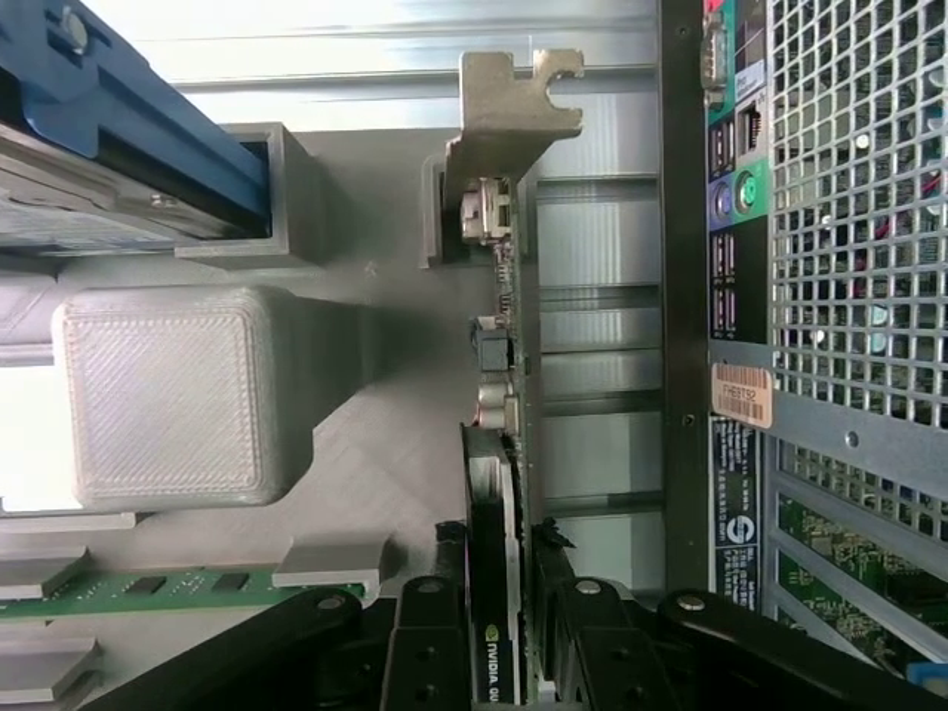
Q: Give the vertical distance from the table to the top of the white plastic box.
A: around 0.141 metres
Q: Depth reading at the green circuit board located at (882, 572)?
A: around 0.210 metres
